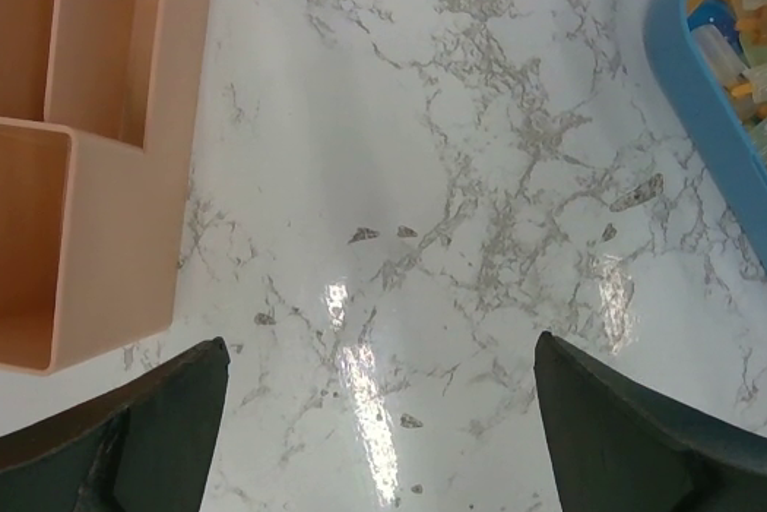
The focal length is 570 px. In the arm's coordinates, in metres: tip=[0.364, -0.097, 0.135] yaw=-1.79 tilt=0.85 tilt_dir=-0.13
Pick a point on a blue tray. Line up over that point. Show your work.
Blue tray: at (700, 103)
Spot straight below the gripper: (406, 313)
Offset right in the image ≈ 0.117 m
Offset up in the image ≈ 0.087 m
Image right, in the arm's axes = (cos(yaw), sin(yaw)) = (cos(-1.79), sin(-1.79)) = (-0.217, -0.976)
Image up, in the arm's axes = (-sin(yaw), cos(yaw)) = (0.976, -0.217)
Move = offset right × image right + offset up × image up = 0.117 × (-0.217, -0.976) + 0.087 × (0.976, -0.217) = (0.060, -0.133) m
Target = tip + move = (0.364, -0.097) + (0.060, -0.133) = (0.424, -0.230) m
Distance to move = √(0.060² + (-0.133)²) = 0.146 m
Lined up before the move (within 0.02 m)? 0.146 ≥ 0.02, so no
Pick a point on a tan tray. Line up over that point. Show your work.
Tan tray: at (57, 38)
Spot straight below the gripper: (406, 313)
Offset right in the image ≈ -0.124 m
Offset up in the image ≈ 0.107 m
Image right, in the arm's axes = (cos(yaw), sin(yaw)) = (cos(-1.79), sin(-1.79)) = (-0.217, -0.976)
Image up, in the arm's axes = (-sin(yaw), cos(yaw)) = (0.976, -0.217)
Move = offset right × image right + offset up × image up = -0.124 × (-0.217, -0.976) + 0.107 × (0.976, -0.217) = (0.131, 0.098) m
Target = tip + move = (0.364, -0.097) + (0.131, 0.098) = (0.495, 0.001) m
Distance to move = √(0.131² + 0.098²) = 0.164 m
Lined up before the move (within 0.02 m)? 0.164 ≥ 0.02, so no
